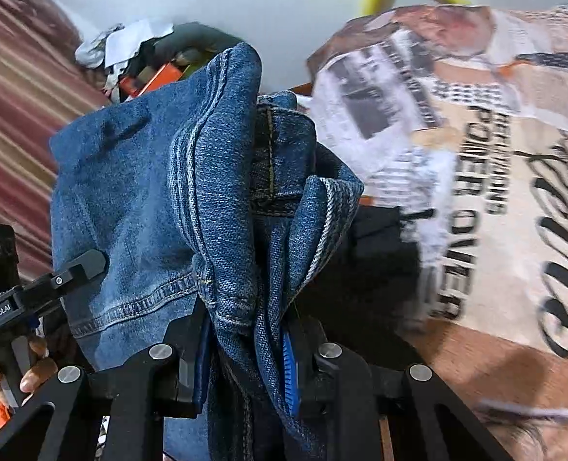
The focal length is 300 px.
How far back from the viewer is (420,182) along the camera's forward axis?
32.9 cm

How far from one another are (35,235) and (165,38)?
114.9cm

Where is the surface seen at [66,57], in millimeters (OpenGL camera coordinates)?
(-1205, 1007, -1165)

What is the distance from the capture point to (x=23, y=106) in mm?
1020

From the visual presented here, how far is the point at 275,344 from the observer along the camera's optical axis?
3.61 inches

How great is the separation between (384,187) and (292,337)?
334 mm

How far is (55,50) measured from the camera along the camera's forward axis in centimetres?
110.6

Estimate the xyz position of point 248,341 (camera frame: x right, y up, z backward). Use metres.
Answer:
(-0.011, -0.036, -0.093)

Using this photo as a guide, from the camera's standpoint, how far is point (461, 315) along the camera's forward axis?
0.231m

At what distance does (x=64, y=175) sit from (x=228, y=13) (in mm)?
1369

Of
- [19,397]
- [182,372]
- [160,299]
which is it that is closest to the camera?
[182,372]

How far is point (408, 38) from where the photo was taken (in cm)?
38.3

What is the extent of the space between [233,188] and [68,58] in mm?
1879

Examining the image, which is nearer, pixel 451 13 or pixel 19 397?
pixel 19 397

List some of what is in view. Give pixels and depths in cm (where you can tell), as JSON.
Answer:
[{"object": "jeans", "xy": [161, 209], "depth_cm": 12.7}, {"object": "bed cover", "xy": [515, 170]}, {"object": "dark garment", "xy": [374, 258], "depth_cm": 34.3}]

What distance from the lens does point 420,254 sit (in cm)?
30.4

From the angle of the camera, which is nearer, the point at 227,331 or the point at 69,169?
the point at 227,331

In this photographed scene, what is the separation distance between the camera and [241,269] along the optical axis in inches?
3.62
